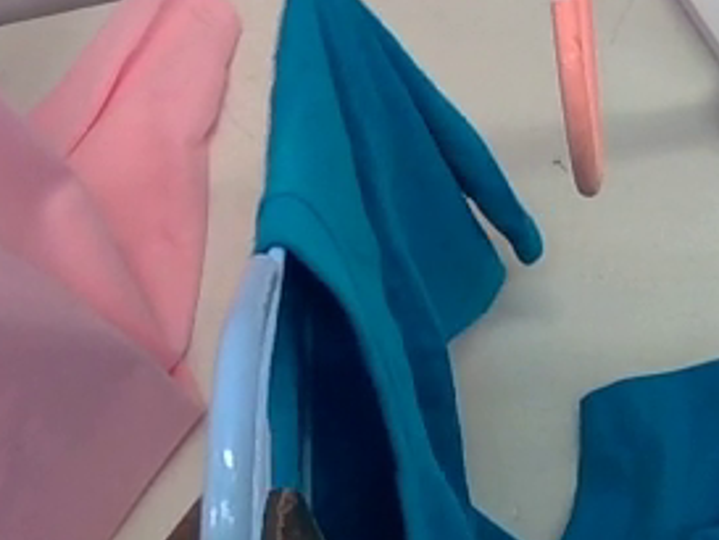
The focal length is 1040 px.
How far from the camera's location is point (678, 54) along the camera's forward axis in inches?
21.06

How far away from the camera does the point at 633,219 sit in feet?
1.633

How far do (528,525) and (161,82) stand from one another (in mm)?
348

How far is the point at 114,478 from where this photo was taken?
0.474 meters

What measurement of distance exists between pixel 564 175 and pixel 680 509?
181 millimetres

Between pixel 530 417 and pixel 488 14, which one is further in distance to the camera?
pixel 488 14

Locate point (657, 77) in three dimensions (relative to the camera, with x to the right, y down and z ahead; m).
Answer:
(0.146, -0.093, 0.532)

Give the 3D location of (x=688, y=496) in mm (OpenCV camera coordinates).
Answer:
(132, 91, 414)

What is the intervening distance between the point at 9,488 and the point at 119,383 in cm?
7.6

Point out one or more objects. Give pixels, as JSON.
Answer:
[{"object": "t-shirt", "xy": [377, 283]}, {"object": "light-blue hanger", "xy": [238, 414]}]

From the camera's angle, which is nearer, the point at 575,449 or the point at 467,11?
the point at 575,449

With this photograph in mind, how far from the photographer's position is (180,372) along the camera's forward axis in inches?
20.60

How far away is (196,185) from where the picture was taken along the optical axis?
1.928ft

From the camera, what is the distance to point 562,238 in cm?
50.5

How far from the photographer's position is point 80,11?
27.68 inches

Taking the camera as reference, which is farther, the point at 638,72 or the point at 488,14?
the point at 488,14

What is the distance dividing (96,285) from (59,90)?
0.210m

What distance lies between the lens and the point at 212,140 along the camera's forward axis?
608 millimetres
